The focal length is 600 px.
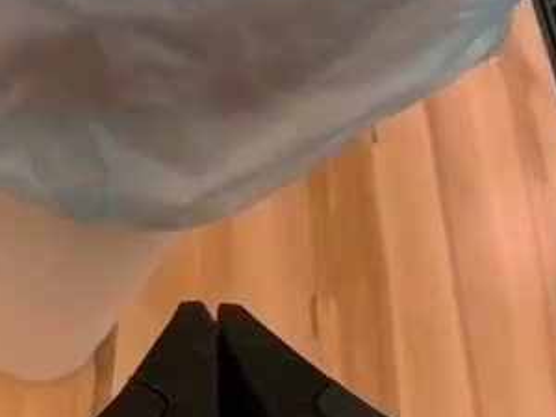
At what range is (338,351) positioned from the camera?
372 mm

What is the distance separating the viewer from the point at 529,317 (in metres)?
0.444

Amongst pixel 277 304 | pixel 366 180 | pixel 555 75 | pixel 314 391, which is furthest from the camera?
pixel 555 75

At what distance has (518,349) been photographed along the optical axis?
0.427 m

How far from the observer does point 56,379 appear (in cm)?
29.5

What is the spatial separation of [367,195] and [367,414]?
0.374 metres

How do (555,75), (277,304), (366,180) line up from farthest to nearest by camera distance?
(555,75) > (366,180) > (277,304)

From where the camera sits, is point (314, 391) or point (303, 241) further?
point (303, 241)

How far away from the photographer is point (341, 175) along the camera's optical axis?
0.437m

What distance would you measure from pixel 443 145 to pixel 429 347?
16.7cm

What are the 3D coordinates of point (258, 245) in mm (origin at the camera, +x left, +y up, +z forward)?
(14, -23, 383)

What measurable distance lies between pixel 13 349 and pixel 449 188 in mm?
328

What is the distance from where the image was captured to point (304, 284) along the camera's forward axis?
15.11 inches

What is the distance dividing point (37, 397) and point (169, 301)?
9.1cm

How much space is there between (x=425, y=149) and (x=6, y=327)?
0.329 m

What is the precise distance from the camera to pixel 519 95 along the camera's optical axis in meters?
0.555

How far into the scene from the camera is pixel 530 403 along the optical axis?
41.0cm

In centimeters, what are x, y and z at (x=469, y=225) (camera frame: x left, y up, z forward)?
(-13.4, -1.2, 46.2)

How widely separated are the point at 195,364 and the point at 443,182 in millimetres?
417

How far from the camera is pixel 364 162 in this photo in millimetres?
451

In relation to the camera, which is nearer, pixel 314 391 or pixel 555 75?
pixel 314 391

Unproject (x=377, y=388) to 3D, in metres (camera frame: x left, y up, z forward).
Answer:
(-0.057, -0.107, 0.370)
